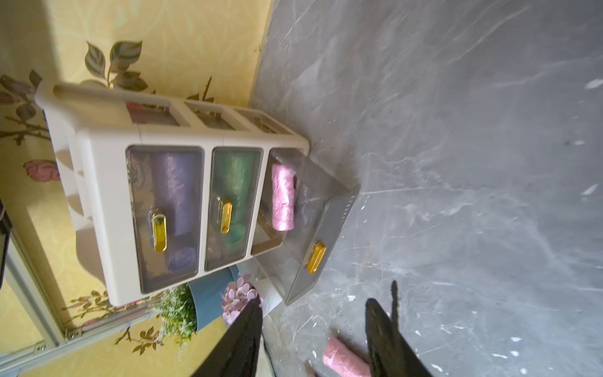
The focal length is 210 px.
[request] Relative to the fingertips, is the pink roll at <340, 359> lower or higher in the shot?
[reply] Lower.
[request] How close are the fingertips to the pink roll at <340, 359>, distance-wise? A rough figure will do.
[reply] Approximately 11 inches.
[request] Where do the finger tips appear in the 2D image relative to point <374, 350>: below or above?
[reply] Above.
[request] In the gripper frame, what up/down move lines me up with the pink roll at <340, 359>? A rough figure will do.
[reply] 10 inches down.
